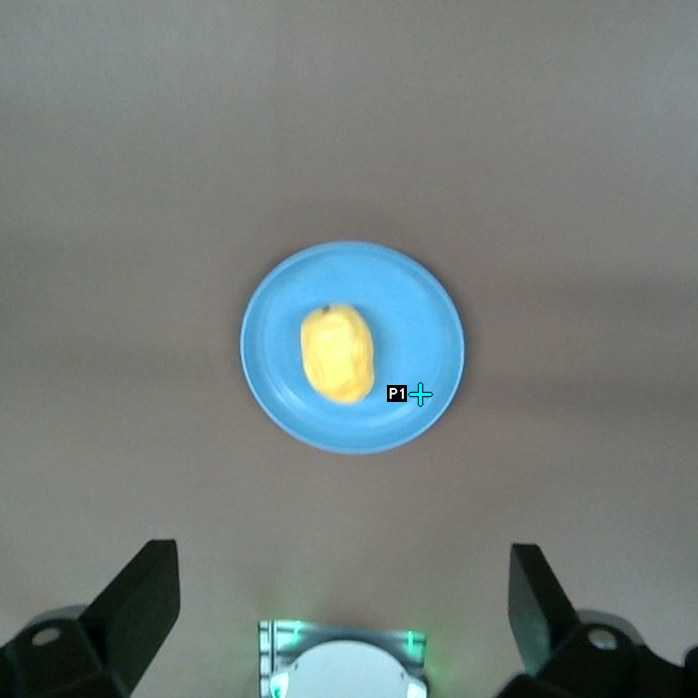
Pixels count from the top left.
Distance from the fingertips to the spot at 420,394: thirty-six centimetres.
